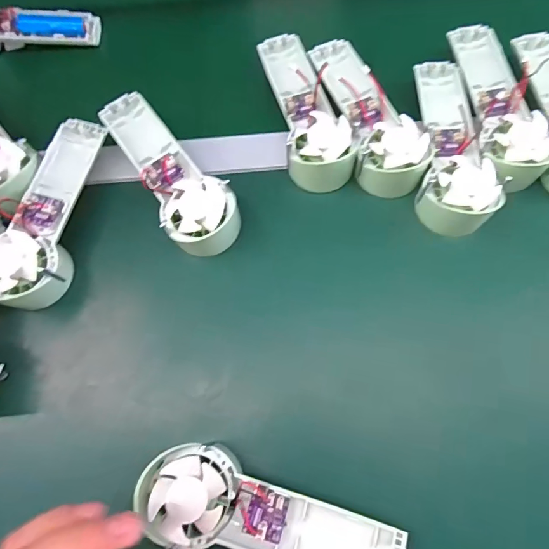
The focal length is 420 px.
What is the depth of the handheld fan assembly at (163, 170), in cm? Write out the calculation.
Opposite edges: (110, 102), (228, 248)
Physical size ≈ 17.2 cm
Size in pixels = √((228 − 110)² + (248 − 102)²) = 188 px
Distance = focal length × physical size / size in pixels = 420 × 17.2 / 188 = 38.4 cm
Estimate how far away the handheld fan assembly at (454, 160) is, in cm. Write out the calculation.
Opposite edges: (454, 62), (456, 237)
Physical size ≈ 16.1 cm
Size in pixels = √((456 − 454)² + (237 − 62)²) = 175 px
Distance = focal length × physical size / size in pixels = 420 × 16.1 / 175 = 38.6 cm
